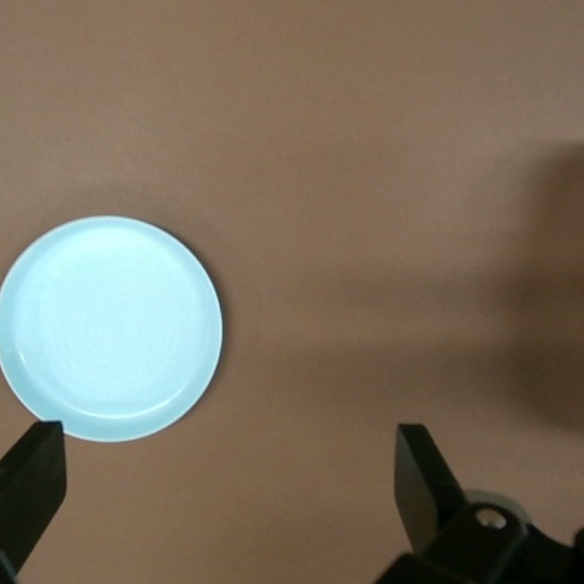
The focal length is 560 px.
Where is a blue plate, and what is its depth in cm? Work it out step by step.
Pixel: (107, 317)
Opposite edges: (108, 217), (108, 440)
Span in the image = 440 − 217 = 223 px
Real span ≈ 18.5 cm
Distance = focal length × real span ÷ span in the image = 560 × 18.5 ÷ 223 = 46.5 cm
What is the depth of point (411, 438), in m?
0.14
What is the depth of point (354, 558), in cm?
49.2
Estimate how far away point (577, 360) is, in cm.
49.2
